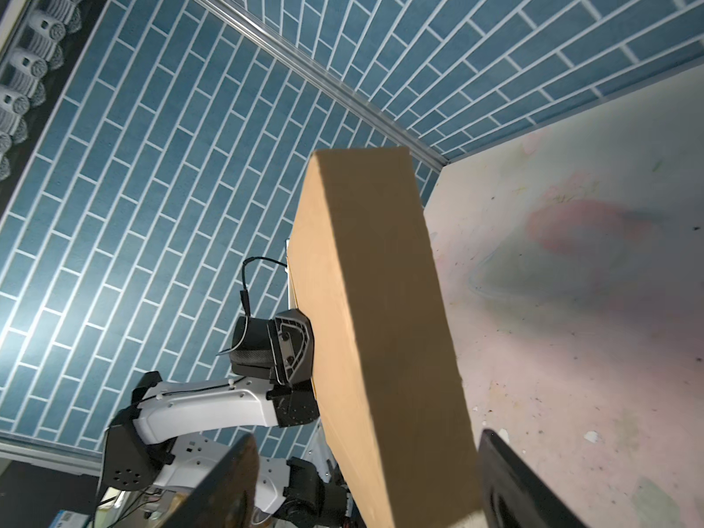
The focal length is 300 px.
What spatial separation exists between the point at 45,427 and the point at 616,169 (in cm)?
117.5

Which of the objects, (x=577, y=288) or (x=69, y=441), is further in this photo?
(x=69, y=441)

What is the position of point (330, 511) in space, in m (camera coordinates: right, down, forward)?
(-0.038, 0.417, 0.521)

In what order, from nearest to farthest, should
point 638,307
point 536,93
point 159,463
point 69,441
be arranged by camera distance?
point 638,307
point 159,463
point 536,93
point 69,441

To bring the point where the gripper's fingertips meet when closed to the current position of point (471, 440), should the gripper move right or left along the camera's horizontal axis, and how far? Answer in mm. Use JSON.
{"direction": "right", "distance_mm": 44}

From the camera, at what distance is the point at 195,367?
76.4cm

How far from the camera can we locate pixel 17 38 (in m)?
0.63

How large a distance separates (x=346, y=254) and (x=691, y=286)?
33.7cm

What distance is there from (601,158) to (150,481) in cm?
73.2

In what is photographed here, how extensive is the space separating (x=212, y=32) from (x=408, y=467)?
90.1cm

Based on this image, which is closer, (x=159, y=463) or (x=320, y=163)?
(x=320, y=163)

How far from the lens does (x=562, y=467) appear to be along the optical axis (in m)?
0.28

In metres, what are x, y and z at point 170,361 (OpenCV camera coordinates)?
(-0.448, 0.228, 0.749)

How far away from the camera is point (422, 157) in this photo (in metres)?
0.86

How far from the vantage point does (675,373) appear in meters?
0.24

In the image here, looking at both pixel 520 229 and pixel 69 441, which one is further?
pixel 69 441

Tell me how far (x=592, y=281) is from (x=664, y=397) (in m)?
0.13

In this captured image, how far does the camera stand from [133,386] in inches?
28.73

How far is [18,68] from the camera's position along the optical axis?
635 mm

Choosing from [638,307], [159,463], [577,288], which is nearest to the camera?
[638,307]

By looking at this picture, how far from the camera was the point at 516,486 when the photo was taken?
0.219 feet

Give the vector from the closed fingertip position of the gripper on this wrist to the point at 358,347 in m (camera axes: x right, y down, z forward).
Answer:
(0.000, -0.025, 0.017)

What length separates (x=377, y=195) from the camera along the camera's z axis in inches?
4.62

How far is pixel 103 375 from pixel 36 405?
138 mm

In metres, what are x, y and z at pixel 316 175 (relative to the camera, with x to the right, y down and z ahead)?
(-0.013, -0.032, 0.117)

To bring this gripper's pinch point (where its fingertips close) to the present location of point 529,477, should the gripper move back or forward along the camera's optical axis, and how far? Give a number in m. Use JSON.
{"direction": "back", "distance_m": 0.022}

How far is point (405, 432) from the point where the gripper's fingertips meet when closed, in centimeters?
2.3
